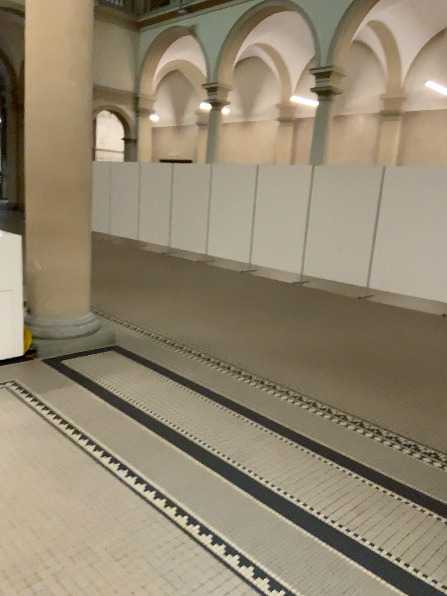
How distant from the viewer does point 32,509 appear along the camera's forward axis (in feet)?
7.32

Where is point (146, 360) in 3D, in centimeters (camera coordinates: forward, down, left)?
(419, 54, 65)

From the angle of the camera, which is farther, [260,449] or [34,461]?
[260,449]

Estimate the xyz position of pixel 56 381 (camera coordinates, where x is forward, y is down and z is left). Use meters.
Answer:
(3.61, 0.62, 1.22)

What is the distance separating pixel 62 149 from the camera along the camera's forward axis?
398 centimetres

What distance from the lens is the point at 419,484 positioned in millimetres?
2613

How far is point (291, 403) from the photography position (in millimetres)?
3586

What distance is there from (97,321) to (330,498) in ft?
9.62

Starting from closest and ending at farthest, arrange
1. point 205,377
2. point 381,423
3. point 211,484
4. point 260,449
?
point 211,484, point 260,449, point 381,423, point 205,377

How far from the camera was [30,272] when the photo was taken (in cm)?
413

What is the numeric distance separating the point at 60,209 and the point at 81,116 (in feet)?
2.49

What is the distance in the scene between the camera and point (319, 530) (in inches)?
87.0

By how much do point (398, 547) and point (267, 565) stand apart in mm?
594

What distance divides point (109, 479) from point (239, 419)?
1032mm

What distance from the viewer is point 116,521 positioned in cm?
218

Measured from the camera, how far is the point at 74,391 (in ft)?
11.4

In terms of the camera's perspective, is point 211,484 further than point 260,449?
No

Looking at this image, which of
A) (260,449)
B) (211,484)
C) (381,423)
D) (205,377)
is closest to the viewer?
(211,484)

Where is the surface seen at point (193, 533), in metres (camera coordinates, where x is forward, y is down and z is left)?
(2.14, 1.02, 0.13)

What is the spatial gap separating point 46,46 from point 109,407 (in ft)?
9.06

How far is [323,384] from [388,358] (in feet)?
3.23

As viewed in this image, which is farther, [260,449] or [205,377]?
[205,377]

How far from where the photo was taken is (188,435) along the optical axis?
117 inches
